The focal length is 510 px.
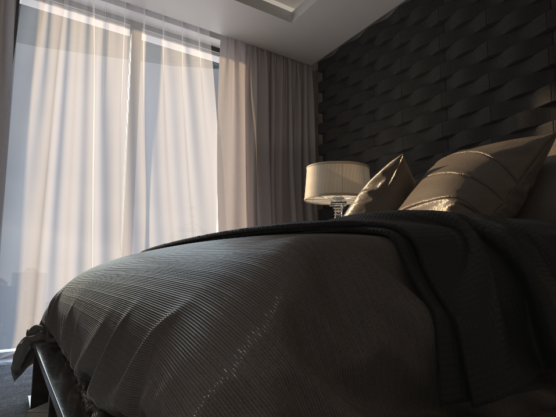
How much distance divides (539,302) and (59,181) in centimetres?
337

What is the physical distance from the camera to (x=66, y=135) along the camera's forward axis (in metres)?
3.58

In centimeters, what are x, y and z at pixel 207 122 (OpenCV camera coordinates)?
(-56, -70, 424)

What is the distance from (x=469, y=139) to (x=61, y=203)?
2646 mm

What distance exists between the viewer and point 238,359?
520mm

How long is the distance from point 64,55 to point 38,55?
0.54 ft

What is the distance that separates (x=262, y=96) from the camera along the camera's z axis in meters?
4.51

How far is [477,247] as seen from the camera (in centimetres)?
73

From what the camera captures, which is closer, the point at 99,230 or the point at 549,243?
the point at 549,243

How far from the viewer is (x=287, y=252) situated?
2.12 ft

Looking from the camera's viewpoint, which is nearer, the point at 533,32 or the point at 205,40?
the point at 533,32

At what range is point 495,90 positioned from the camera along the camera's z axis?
2899 millimetres

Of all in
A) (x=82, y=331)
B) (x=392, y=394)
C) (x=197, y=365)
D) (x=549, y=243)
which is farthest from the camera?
(x=82, y=331)

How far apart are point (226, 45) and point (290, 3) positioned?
2.14 feet

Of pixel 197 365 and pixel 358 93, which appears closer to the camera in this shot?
pixel 197 365

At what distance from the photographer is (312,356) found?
57cm

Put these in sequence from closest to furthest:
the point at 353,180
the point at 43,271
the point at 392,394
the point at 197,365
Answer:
the point at 197,365
the point at 392,394
the point at 353,180
the point at 43,271

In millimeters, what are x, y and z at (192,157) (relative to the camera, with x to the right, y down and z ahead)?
(-668, -407, 4157)

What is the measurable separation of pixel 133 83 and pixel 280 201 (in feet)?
4.88

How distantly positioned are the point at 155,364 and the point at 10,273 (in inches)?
122

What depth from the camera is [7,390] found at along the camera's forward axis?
248cm

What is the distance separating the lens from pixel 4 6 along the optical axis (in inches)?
136

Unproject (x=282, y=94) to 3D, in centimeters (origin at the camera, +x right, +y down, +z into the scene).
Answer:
(5, -103, 464)
